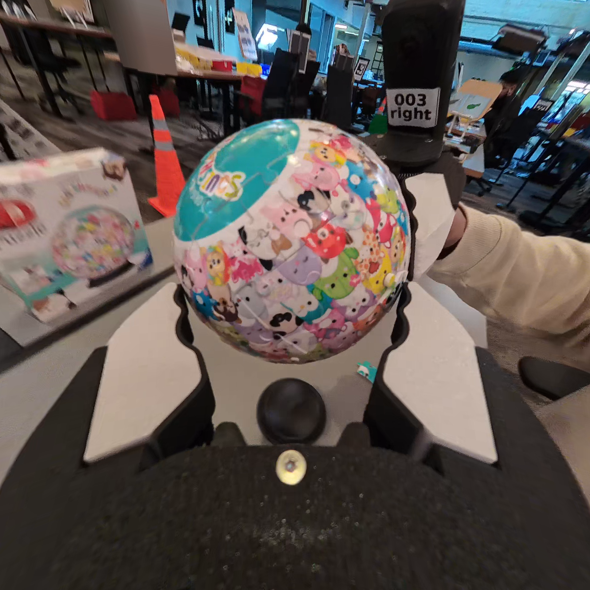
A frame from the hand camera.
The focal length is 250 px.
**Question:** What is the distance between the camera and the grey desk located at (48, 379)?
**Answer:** 309 millimeters

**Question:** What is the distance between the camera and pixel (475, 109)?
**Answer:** 1912 millimeters

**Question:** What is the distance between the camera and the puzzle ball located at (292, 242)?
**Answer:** 86 millimeters

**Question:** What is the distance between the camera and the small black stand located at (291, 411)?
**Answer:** 311 millimeters

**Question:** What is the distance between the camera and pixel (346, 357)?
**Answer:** 403 millimeters

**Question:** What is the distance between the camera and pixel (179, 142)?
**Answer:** 3132 millimeters

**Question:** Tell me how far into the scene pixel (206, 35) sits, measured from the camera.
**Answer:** 4556 millimeters

